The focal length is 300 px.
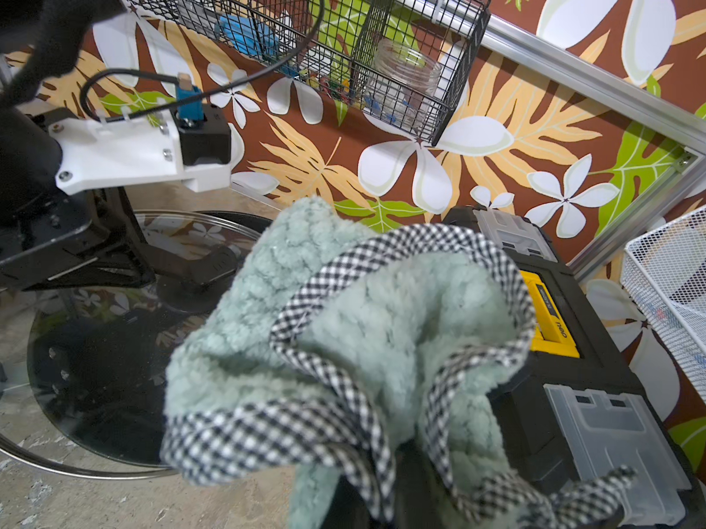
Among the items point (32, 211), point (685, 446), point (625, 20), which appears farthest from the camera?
point (625, 20)

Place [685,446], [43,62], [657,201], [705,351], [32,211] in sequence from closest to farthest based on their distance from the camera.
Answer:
[43,62] → [32,211] → [705,351] → [685,446] → [657,201]

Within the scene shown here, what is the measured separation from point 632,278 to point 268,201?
62.0 centimetres

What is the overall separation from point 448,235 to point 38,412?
0.45 m

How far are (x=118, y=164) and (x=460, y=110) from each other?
17.29 inches

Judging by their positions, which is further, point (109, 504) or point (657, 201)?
point (657, 201)

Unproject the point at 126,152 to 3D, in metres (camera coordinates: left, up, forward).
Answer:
(0.138, 0.064, 0.195)

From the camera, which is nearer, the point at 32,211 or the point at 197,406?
the point at 197,406

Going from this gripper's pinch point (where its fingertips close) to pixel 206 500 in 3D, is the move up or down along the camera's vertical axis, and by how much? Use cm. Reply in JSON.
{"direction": "down", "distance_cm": 17.1}

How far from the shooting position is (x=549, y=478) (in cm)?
23.3

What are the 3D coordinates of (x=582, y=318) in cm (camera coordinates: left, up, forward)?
(-30.0, -6.6, 36.2)

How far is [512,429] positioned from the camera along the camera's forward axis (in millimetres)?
271

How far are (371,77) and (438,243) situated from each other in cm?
29.6

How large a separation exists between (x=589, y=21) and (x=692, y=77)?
152 millimetres

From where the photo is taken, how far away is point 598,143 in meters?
0.42

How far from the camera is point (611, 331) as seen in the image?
0.44 meters

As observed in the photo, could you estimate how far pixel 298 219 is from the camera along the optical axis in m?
0.10

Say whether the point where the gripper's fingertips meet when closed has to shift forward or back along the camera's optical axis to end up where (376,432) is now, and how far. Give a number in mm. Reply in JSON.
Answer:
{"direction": "back", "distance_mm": 27}

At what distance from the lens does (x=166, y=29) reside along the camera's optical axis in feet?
1.70

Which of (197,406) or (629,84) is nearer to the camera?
(197,406)

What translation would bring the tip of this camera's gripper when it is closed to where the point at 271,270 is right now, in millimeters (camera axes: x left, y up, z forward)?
(34, 49, 0)

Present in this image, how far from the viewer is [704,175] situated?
0.37 metres

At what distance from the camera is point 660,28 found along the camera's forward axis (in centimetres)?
32.7

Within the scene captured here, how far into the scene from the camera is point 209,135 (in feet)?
0.67

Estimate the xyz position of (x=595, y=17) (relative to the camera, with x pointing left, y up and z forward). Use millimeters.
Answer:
(-299, 285, 340)

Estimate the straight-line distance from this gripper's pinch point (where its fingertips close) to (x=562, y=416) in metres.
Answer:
0.26

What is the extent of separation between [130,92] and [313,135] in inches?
14.69
